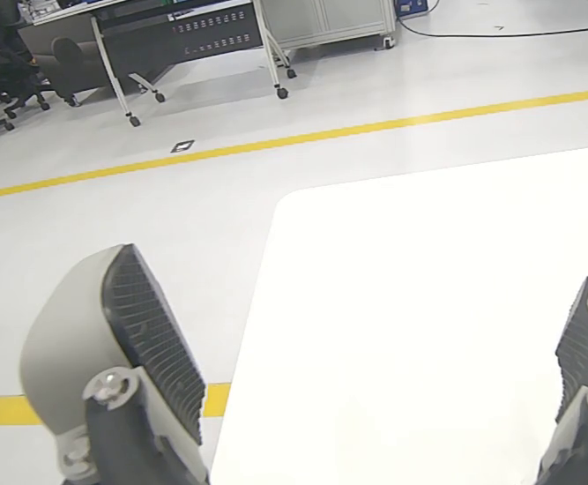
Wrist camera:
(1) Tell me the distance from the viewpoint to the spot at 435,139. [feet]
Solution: 6.0 ft.
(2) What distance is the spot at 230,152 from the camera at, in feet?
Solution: 7.4 ft.
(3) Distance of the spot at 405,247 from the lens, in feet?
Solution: 1.3 ft.
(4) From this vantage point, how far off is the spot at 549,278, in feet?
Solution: 1.1 ft.
